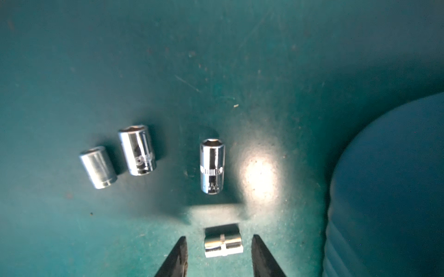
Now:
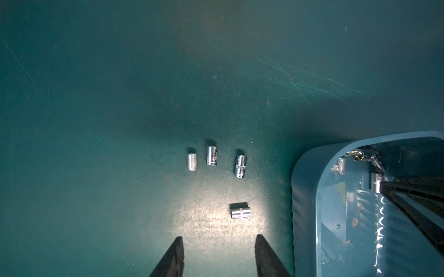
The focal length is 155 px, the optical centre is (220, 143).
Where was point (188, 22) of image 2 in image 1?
out of view
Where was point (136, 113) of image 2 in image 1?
out of view
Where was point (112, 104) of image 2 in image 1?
out of view
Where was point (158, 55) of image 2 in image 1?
out of view
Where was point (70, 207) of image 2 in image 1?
out of view
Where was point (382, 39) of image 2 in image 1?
out of view
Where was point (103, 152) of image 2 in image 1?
out of view
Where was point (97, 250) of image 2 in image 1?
out of view
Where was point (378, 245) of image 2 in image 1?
out of view
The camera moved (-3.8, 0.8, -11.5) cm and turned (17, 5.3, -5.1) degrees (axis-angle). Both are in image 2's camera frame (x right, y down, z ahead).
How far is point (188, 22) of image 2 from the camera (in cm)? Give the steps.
Same point in image 1: out of view, so can't triangulate
Estimated depth ≈ 17.3 cm
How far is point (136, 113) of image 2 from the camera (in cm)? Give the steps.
Same point in image 1: out of view, so can't triangulate
Estimated depth ≈ 17.7 cm
